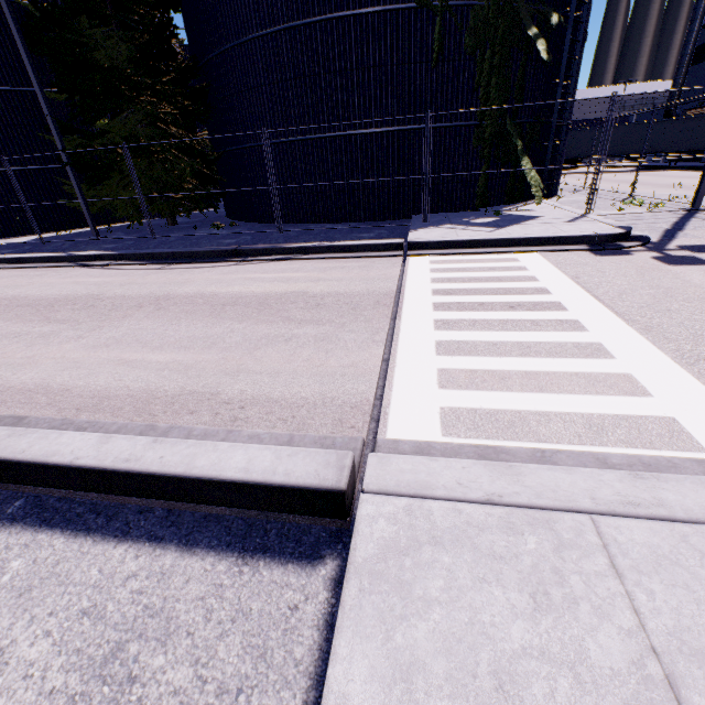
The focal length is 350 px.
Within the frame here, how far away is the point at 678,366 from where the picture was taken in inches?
140

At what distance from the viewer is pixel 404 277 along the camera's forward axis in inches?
277

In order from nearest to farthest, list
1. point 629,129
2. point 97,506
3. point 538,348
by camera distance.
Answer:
point 97,506
point 538,348
point 629,129

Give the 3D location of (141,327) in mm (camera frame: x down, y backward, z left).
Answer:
(-392, -5578, 3338)

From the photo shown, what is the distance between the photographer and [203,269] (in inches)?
350

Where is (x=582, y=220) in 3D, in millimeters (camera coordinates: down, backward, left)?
(-3626, -9711, -6327)

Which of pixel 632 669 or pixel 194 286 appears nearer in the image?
pixel 632 669

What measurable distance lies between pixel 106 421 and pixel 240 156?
1459 cm

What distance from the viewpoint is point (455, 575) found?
5.48ft

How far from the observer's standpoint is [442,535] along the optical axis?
185 centimetres

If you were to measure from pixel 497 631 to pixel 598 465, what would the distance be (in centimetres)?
152

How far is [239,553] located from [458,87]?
14414 mm

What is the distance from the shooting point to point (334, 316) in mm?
5418

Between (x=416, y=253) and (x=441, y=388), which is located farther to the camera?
(x=416, y=253)

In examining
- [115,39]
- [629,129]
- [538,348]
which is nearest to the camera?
[538,348]

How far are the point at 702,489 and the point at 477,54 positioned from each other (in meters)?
14.2

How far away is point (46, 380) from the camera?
13.9 feet

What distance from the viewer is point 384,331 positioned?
4.82 metres

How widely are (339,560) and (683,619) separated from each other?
5.46ft

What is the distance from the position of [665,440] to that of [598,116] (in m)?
72.6

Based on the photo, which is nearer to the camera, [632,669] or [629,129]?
[632,669]

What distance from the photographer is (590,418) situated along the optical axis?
2973mm

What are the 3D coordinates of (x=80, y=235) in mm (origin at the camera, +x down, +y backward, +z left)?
(-5419, -16281, 12542)
